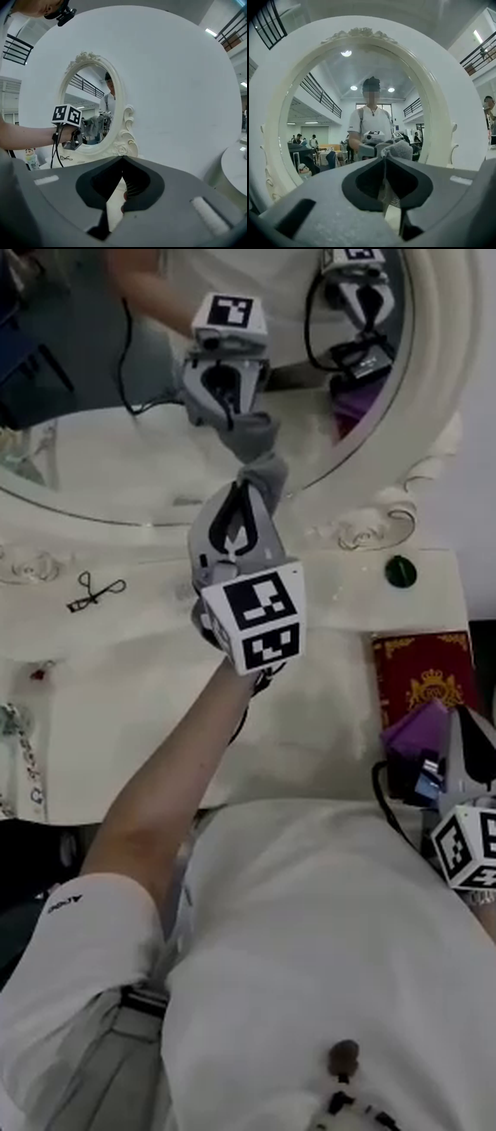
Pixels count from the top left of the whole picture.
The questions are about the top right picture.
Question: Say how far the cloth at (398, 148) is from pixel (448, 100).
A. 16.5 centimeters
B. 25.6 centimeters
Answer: B.

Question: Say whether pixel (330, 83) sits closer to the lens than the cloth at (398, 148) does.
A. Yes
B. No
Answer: B.

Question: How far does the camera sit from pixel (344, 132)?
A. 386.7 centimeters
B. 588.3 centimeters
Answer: B.

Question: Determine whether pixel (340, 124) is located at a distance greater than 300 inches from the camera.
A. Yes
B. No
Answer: B.

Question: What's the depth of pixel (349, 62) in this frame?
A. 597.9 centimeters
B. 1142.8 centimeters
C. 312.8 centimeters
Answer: C.

